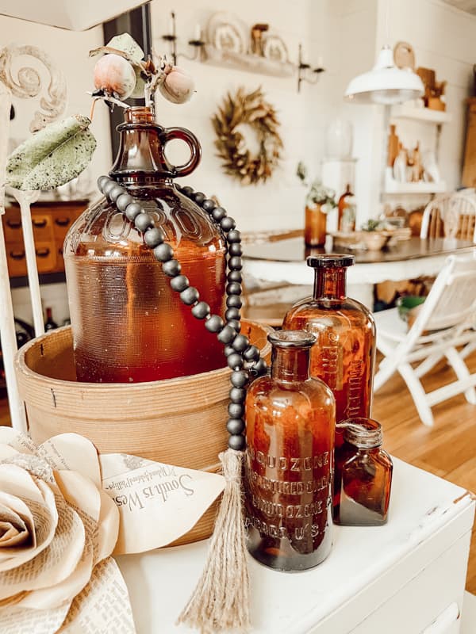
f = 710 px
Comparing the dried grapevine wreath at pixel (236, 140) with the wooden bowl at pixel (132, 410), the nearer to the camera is the wooden bowl.
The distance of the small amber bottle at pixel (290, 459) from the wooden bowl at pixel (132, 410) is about 14.7 centimetres.
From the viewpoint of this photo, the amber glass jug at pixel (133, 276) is 68.7 centimetres away.
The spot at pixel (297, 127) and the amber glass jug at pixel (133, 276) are 291.6 centimetres apart.
